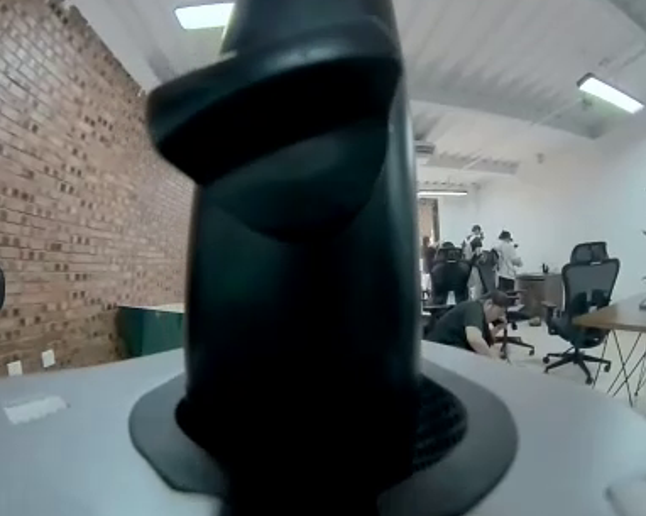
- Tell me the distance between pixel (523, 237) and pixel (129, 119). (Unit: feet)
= 16.5
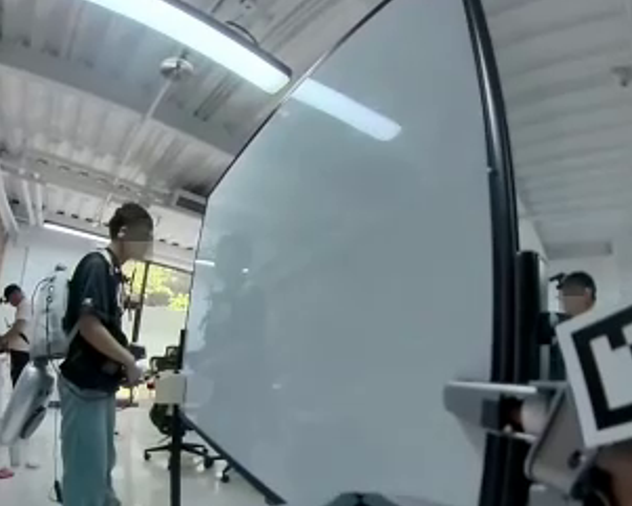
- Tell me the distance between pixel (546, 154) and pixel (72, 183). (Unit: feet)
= 13.0
